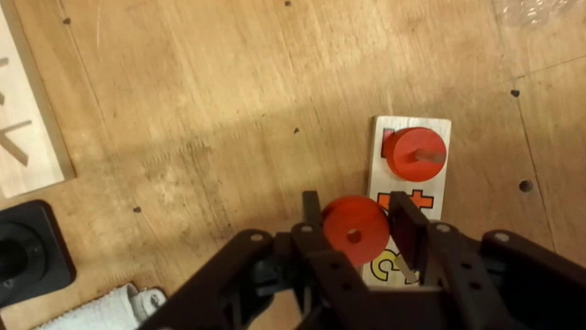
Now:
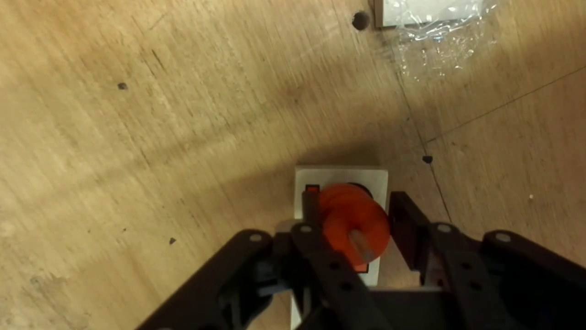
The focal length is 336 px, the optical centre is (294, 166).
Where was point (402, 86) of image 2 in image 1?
[500, 29]
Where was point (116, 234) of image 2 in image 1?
[256, 117]
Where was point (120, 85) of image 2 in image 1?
[286, 3]
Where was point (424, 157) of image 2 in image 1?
[512, 91]
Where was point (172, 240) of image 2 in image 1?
[296, 130]
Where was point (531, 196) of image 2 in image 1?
out of view
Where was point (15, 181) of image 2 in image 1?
[196, 65]
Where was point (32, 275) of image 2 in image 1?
[188, 140]
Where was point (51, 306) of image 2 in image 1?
[195, 169]
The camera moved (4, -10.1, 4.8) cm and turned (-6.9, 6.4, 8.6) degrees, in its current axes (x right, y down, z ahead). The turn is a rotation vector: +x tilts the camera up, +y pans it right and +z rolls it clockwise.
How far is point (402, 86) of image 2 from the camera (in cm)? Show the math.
In image 1: (500, 29)
Lens distortion: small
Corrected for the turn = (500, 29) rotated by (6.9, -6.4, -8.6) degrees = (437, -38)
Parallax in y = -38 − 86 = -124 px
Pixels from centre = -38 − 166 = -204 px
Depth = (focal length × move down − pixels from centre × move ahead) / parallax = (336 × (-10.1) − (-204) × 4.8) / (-124) = (-3393.6 − (-979.2)) / (-124) = -2414.4 / (-124) = 19.5 cm
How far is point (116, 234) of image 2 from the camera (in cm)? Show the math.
In image 1: (256, 117)
Lens distortion: small
Corrected for the turn = (256, 117) rotated by (6.9, -6.4, -8.6) degrees = (206, 83)
Parallax in y = 83 − 234 = -151 px
Pixels from centre = 83 − 166 = -83 px
Depth = (focal length × move down − pixels from centre × move ahead) / parallax = (336 × (-10.1) − (-83) × 4.8) / (-151) = (-3393.6 − (-398.4)) / (-151) = -2995.2 / (-151) = 19.8 cm
